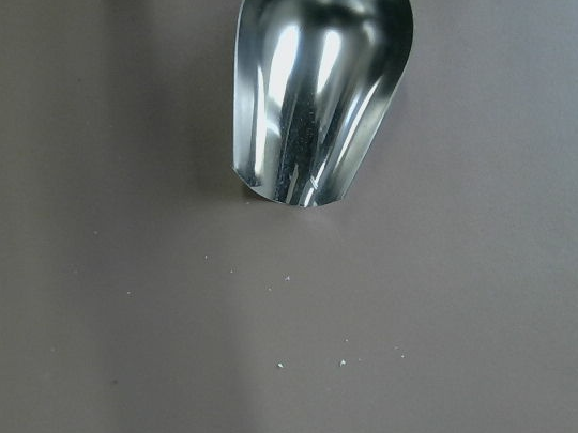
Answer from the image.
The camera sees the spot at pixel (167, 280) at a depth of 316 mm.
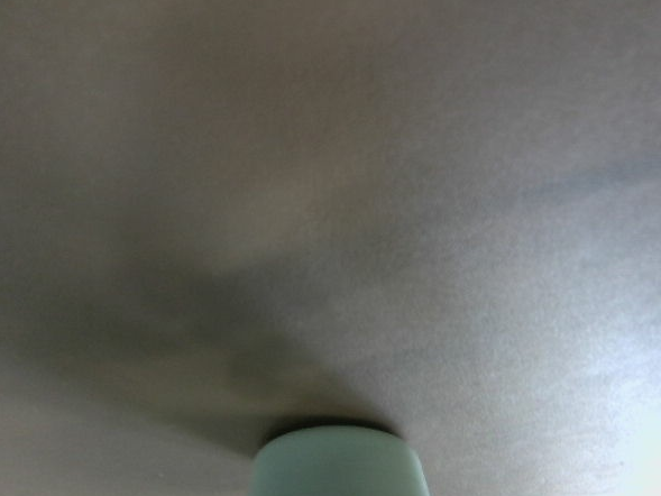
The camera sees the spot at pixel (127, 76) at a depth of 77 mm.
